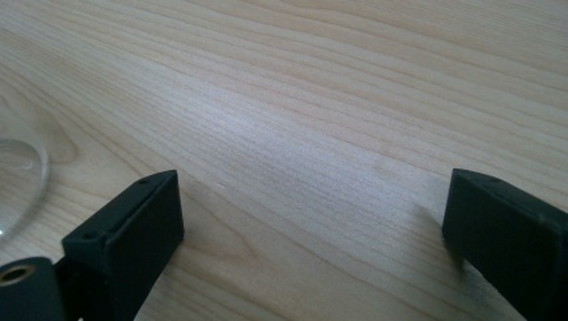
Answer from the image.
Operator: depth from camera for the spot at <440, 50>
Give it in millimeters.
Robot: 136 mm from the camera.
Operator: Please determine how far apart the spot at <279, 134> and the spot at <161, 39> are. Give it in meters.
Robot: Roughly 0.081 m in a straight line.
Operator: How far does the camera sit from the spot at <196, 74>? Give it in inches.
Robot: About 5.2 in.
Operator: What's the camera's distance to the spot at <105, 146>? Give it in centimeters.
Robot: Maybe 11.4 cm.
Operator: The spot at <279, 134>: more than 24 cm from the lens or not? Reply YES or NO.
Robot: NO
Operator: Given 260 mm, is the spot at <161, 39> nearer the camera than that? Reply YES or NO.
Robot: YES
